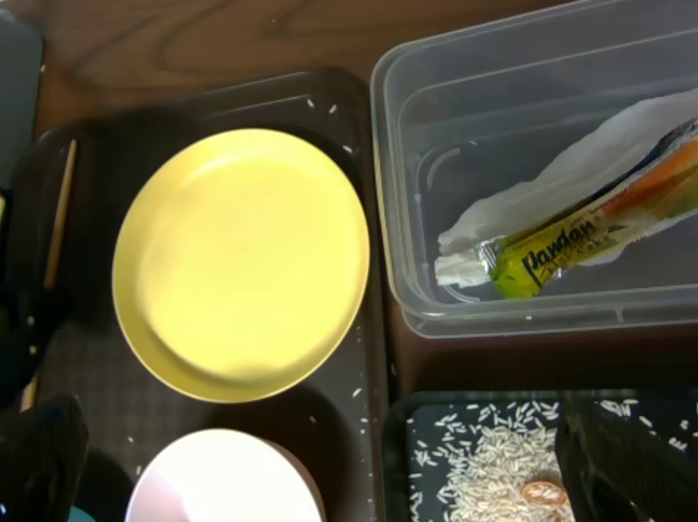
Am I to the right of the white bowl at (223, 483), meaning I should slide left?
yes
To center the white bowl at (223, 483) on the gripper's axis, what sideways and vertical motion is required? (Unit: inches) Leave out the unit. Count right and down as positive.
(-2.4, 7.3)
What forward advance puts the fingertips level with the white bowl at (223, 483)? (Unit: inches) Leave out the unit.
5.8
